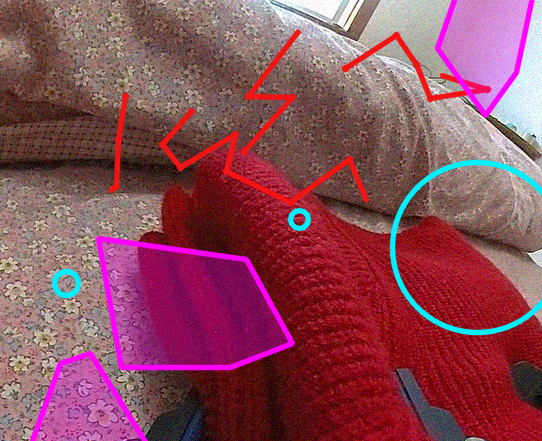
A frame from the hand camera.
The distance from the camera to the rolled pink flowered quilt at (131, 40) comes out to 22.0 cm.
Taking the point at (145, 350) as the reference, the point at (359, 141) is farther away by 18.0 cm.
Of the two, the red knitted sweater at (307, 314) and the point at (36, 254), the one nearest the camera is the red knitted sweater at (307, 314).
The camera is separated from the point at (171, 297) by 12.7 cm.
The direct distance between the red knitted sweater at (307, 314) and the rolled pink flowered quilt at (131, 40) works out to 23.2 cm.
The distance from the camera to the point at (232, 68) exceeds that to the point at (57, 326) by 11.3 cm.
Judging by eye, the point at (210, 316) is 10.5 cm from the camera.
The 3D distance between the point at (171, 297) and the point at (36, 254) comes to 10.3 cm.
